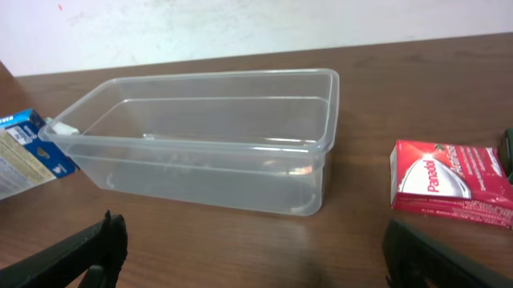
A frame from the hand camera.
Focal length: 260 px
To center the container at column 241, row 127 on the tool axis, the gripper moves 18 mm to the left and 53 mm down.
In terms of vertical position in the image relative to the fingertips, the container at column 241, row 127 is further up.
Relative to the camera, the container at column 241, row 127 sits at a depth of 343 mm.
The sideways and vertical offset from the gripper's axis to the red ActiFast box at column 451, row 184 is 165 mm to the right and 51 mm down.
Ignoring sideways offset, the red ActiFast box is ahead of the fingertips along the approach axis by 112 mm.
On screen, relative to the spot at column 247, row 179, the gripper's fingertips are lower.
